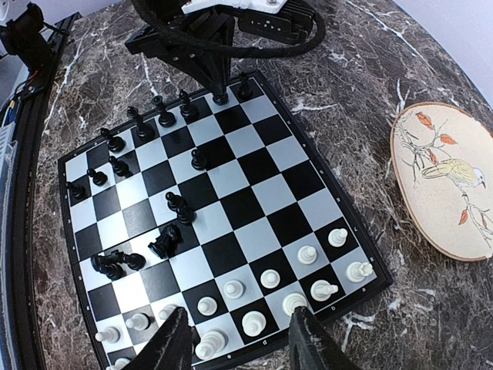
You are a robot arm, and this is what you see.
<question>Tell me how to nudge the arm so it's aiming right at the oval beige plate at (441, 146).</question>
<answer>Right: 24.2 centimetres, up: 2.1 centimetres</answer>
<question>What forward distance along the gripper's pointing direction separates the fingertips from the black pawn at (166, 119)?</question>
<answer>Approximately 21.6 centimetres</answer>
<question>The board at (266, 200) closer than 30 centimetres to the fingertips?</question>
<answer>Yes</answer>
<question>how much to move the arm left or right and up or down so it lines up with the black pawn at (166, 119)</question>
<answer>Left: 8.0 centimetres, up: 3.3 centimetres</answer>
<question>how far ahead along the gripper direction is the oval beige plate</question>
<answer>Approximately 18.7 centimetres</answer>
